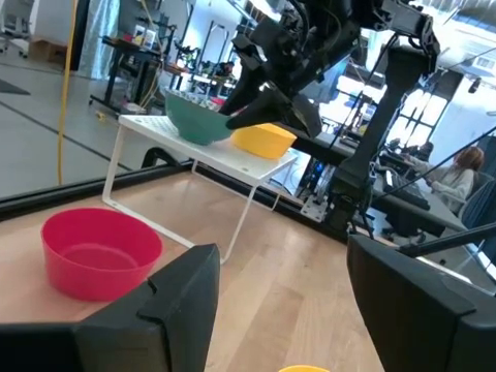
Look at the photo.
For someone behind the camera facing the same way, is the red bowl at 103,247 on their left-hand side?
yes
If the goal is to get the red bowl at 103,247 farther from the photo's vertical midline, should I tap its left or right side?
right
